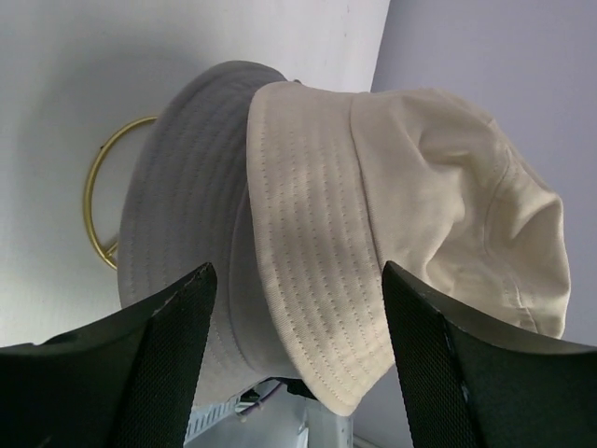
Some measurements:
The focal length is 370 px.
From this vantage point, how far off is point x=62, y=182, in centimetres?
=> 25.0
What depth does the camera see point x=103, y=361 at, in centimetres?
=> 6.6
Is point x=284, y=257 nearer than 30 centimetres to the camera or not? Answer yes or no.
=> yes
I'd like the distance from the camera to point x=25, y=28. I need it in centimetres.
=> 21.3
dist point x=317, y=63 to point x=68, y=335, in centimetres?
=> 51.9
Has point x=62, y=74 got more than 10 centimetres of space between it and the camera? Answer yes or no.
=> yes
